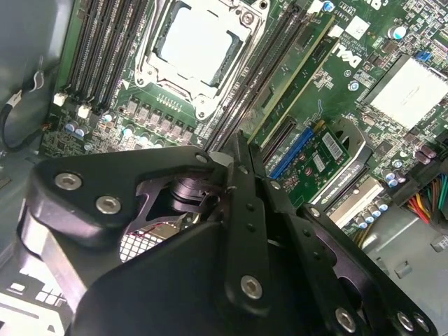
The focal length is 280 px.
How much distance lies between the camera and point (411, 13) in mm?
191

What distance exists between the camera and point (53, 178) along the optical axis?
7.2cm

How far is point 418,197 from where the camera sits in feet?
0.777

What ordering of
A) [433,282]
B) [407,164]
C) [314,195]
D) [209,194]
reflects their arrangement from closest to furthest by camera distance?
1. [209,194]
2. [314,195]
3. [433,282]
4. [407,164]

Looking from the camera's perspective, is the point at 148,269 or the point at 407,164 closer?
the point at 148,269

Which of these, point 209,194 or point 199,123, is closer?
point 209,194

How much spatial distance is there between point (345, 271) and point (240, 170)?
60 mm

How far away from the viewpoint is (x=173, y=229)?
279 mm

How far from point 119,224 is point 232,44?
171 millimetres

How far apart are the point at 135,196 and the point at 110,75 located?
0.575 ft

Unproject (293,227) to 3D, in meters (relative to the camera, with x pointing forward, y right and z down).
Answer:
(0.097, 0.025, 0.021)

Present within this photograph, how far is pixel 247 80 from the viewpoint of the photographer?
0.719 feet

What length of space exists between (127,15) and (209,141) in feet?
0.376

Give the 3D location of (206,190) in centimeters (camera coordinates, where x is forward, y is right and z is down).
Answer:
(11.9, -0.7, 1.1)

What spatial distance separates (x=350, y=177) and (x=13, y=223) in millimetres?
230

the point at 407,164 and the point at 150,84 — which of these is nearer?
the point at 150,84

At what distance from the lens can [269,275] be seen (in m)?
0.071

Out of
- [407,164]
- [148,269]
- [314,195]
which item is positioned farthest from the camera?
[407,164]

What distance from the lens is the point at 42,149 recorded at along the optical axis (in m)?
0.264

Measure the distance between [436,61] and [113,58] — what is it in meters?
0.246

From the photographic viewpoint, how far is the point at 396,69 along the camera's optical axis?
203 mm

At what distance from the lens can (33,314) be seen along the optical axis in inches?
6.51

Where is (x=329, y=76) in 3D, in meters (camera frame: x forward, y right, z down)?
(0.216, 0.083, -0.070)
